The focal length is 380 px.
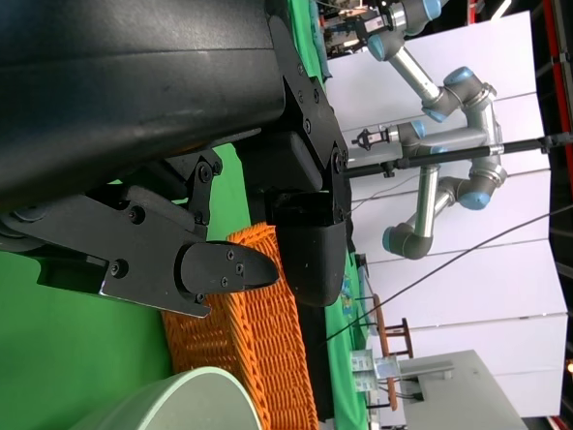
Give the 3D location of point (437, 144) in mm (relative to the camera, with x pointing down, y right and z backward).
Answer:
(-323, 693, -1728)

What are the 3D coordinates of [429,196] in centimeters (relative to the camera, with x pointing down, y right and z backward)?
(-7.4, 56.1, -147.5)

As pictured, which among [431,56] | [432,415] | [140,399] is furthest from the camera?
[431,56]

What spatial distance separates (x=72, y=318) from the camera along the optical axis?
244mm

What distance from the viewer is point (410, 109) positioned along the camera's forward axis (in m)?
2.023

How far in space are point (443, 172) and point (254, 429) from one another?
5.940 feet

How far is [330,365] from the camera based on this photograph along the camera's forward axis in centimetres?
93.5

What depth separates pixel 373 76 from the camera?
2025 mm

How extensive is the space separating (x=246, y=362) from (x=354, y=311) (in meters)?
1.002

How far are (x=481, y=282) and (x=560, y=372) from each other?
0.676 metres

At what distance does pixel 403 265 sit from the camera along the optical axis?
7.083ft

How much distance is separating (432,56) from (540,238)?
110.4cm

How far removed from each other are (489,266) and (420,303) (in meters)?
0.414

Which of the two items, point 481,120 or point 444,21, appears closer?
point 481,120

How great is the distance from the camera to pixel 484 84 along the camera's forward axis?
164.6 centimetres

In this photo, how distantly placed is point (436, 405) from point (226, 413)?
132.2cm

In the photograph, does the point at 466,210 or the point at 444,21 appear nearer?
the point at 466,210

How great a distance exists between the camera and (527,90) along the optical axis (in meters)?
1.874

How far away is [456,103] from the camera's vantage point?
65.56 inches

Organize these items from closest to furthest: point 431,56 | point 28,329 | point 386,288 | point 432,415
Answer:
point 28,329, point 432,415, point 431,56, point 386,288

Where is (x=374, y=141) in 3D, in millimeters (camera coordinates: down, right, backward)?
(-296, 356, -1533)

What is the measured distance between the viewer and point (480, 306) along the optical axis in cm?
203.1

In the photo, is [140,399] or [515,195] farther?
[515,195]
